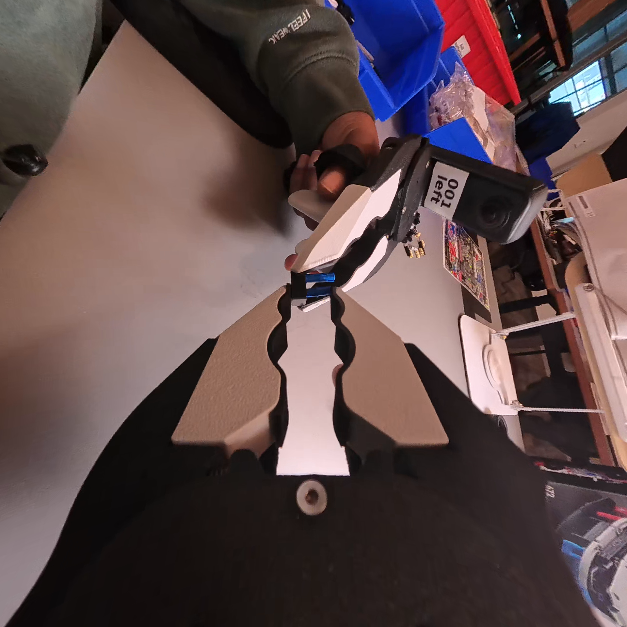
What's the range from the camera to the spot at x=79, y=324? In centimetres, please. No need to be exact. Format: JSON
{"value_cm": 14}

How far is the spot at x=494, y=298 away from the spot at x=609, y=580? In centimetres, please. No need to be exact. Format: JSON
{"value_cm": 48}

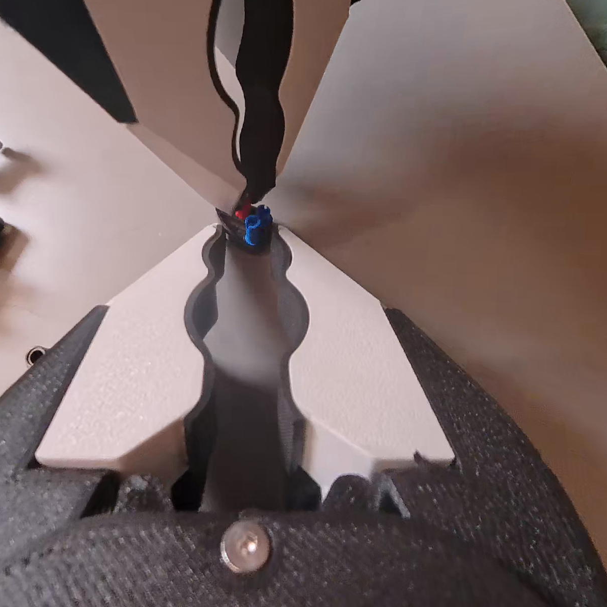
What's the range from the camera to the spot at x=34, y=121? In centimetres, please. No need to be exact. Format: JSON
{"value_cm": 15}

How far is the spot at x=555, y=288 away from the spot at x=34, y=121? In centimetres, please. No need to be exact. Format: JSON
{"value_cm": 22}

